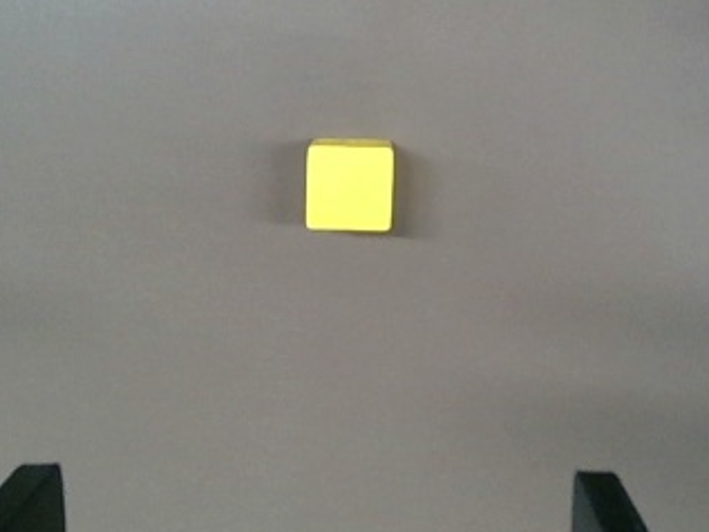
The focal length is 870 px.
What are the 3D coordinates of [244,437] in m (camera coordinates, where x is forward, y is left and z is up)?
(0.588, 0.072, -0.112)

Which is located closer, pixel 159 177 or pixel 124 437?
pixel 159 177

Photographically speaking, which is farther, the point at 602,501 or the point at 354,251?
the point at 354,251

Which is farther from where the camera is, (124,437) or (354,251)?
(124,437)

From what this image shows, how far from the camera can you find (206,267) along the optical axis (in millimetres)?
562

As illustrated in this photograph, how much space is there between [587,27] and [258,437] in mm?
337

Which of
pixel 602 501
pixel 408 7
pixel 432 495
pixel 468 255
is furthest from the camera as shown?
pixel 432 495

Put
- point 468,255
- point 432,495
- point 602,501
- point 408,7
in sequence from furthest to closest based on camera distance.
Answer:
1. point 432,495
2. point 468,255
3. point 408,7
4. point 602,501

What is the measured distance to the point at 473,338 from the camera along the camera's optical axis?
22.12 inches

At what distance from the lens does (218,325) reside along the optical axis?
0.571 meters

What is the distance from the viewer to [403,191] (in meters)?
0.542

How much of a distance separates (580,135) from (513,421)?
191mm

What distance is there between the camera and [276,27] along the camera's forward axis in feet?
1.715

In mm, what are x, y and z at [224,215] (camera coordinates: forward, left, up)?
(553, 82, 33)

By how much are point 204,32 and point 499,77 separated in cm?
18.4

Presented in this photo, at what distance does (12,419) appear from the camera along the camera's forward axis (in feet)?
1.956

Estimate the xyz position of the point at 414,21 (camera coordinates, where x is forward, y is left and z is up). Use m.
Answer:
(0.516, -0.037, 0.150)

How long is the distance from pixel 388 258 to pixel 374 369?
0.075 m

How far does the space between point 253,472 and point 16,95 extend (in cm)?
28.9

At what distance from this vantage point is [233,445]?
0.590m

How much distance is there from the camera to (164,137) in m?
0.544

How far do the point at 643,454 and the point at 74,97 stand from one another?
1.416 feet

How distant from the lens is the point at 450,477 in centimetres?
58.6
